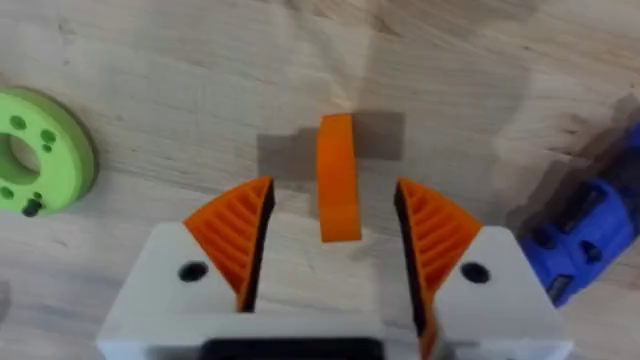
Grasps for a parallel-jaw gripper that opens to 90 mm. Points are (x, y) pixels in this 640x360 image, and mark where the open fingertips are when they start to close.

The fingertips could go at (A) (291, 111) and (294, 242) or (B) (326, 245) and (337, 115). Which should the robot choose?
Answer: B

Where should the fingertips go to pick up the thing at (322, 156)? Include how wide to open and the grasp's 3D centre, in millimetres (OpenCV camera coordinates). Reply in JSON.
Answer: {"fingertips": [[298, 181], [377, 175]], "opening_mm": 42, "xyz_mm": [7, 2, 193]}

